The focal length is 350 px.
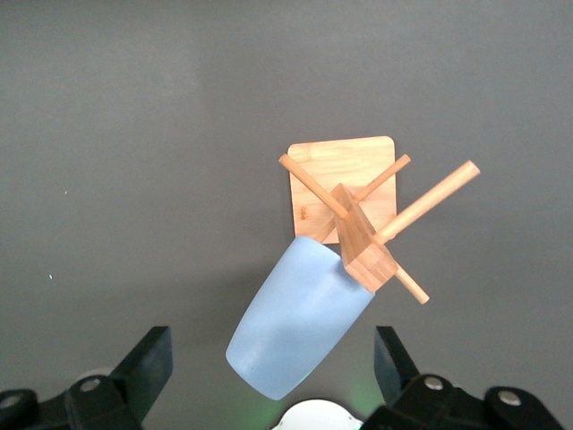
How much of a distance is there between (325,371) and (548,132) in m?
0.52

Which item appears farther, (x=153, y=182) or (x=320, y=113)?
(x=153, y=182)

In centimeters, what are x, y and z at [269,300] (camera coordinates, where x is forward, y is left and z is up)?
(25.0, 1.4, -6.1)

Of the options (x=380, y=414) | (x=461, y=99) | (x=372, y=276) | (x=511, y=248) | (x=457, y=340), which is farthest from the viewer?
(x=457, y=340)

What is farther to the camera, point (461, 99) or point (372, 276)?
point (461, 99)

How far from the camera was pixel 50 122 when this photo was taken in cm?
55.5

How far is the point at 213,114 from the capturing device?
0.53m

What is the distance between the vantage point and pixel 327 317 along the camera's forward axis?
0.24 m

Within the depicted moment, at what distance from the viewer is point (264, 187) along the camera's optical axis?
1.806ft

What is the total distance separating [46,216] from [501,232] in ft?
2.47

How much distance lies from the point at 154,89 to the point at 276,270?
0.41 metres

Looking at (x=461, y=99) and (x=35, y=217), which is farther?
(x=35, y=217)

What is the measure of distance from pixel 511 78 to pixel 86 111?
0.64m

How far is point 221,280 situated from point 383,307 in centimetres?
27.6

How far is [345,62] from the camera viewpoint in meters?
0.50

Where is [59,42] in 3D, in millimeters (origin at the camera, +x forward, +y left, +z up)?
(528, 353, 267)

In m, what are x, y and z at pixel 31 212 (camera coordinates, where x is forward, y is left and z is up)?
(0.590, 0.442, 0.006)

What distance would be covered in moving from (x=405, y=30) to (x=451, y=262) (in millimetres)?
357

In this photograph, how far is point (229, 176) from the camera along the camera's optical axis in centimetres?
55.1

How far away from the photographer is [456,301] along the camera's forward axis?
0.56 m

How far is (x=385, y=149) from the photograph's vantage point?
0.51 meters

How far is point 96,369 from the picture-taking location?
644mm

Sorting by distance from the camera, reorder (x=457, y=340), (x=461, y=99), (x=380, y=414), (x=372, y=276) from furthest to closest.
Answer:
1. (x=457, y=340)
2. (x=461, y=99)
3. (x=372, y=276)
4. (x=380, y=414)
